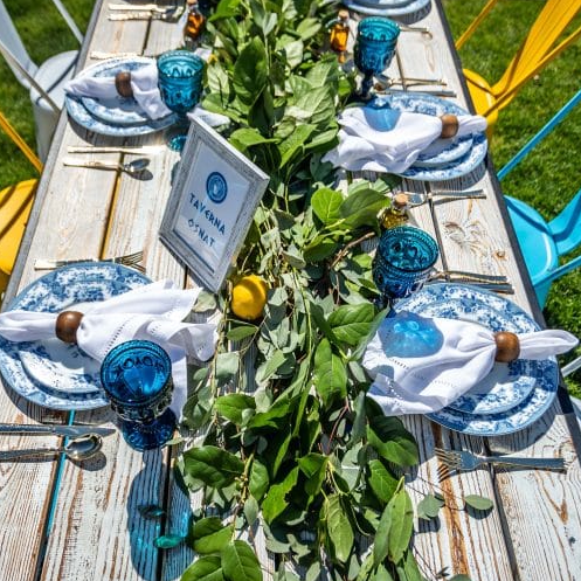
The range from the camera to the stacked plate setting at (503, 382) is 39 inches.
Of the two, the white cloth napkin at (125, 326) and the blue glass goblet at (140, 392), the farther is the white cloth napkin.
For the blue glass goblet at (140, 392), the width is 3 inches.
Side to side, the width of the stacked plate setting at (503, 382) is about 9 inches.
